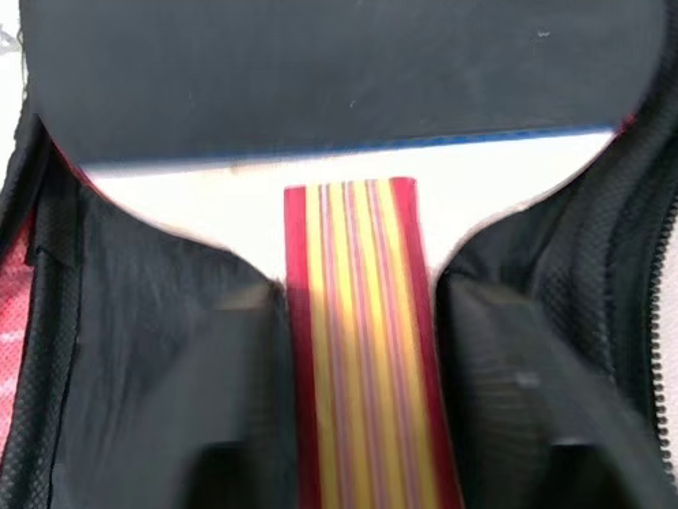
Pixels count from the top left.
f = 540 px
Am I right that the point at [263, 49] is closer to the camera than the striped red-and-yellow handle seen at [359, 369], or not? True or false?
False

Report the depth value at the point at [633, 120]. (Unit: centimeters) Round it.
That's 12 centimeters.

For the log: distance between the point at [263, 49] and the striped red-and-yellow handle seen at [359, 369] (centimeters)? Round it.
I get 7 centimeters.

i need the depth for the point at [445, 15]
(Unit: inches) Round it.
It's about 5 inches away.

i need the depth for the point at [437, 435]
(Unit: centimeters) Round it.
Its depth is about 8 centimeters.

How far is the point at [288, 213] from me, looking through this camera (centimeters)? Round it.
Estimated at 10 centimeters.

